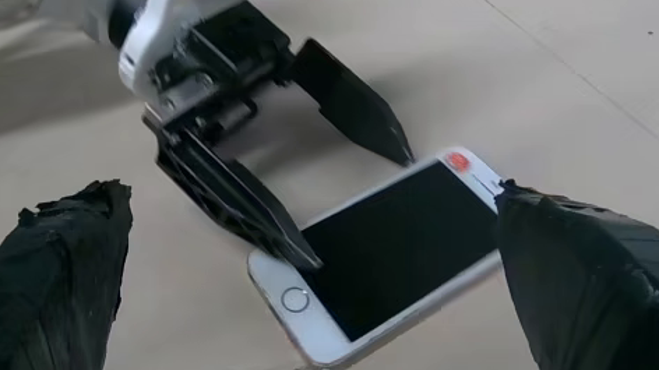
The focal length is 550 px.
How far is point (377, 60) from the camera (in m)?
0.291
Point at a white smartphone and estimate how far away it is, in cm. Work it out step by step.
Location: (409, 243)
Edges: (358, 197), (423, 317)
Span in pixels = sqrt((423 - 358)^2 + (317 - 197)^2) = 136 px
Physical span: about 5.5 cm
Depth = focal length * physical span / span in pixels = 550 * 5.5 / 136 = 22.2 cm
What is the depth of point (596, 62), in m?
0.293
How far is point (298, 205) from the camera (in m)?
0.238
